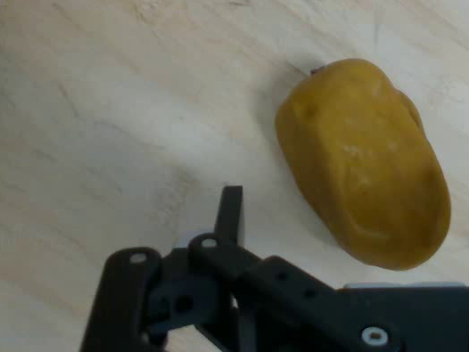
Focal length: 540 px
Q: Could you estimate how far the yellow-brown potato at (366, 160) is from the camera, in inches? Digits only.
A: 8.3
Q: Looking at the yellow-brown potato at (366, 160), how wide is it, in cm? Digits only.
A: 5.7
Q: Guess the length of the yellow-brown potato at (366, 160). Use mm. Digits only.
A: 90
